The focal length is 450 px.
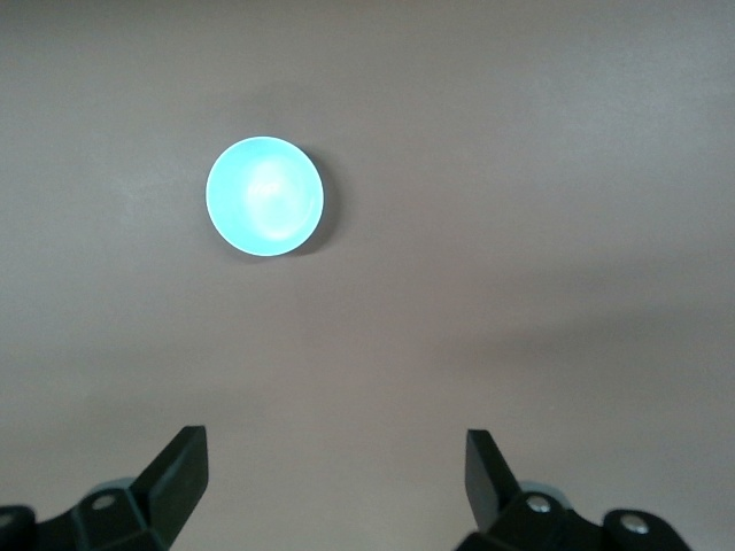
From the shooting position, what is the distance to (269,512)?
1.822ft

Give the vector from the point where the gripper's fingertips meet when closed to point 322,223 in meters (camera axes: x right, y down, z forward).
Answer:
(-0.043, -0.120, 0.334)

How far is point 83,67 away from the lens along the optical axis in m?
0.476

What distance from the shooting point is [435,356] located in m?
0.518

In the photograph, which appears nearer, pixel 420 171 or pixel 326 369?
pixel 420 171

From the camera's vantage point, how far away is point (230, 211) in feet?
1.586

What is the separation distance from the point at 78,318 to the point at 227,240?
0.222 meters

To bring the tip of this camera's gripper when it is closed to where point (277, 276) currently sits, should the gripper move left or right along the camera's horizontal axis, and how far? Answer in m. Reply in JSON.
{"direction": "left", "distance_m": 0.096}

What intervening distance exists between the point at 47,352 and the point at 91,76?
0.325 meters

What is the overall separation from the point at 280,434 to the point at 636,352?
431mm

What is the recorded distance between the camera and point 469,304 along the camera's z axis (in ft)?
1.665

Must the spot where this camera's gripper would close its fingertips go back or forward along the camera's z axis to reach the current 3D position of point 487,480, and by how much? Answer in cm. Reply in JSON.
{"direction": "back", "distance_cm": 4.3}

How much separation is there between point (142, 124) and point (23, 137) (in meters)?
0.136

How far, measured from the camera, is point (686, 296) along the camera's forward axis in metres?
0.499

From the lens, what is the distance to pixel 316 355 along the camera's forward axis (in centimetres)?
52.2

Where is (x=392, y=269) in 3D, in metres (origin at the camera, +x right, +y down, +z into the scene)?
(0.025, -0.009, 0.504)

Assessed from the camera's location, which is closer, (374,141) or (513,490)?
(513,490)

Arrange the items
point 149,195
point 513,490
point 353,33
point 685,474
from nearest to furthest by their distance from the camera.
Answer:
point 513,490
point 353,33
point 149,195
point 685,474

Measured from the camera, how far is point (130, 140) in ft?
1.601

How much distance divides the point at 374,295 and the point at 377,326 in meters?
0.037

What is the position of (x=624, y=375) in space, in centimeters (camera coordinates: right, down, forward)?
(29.7, 11.5, 51.6)

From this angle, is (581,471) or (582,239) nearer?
(582,239)

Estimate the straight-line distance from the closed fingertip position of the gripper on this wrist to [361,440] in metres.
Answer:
0.398

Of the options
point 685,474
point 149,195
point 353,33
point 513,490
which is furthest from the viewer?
point 685,474

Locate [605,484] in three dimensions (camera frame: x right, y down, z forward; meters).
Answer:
(0.288, 0.254, 0.538)

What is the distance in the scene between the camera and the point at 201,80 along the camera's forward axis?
47.7 cm

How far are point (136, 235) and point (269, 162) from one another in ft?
0.579
